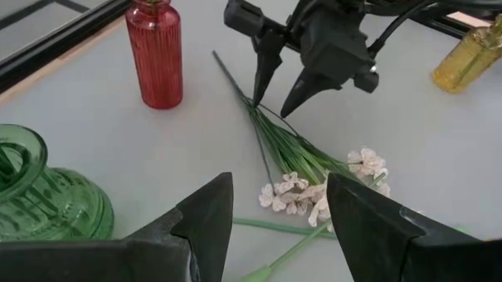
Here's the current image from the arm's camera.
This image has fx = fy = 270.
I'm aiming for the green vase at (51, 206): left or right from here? left
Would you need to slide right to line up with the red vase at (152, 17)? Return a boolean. False
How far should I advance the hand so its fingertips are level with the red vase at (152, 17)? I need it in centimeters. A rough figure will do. 17
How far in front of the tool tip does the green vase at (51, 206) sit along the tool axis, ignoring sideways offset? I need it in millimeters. 43
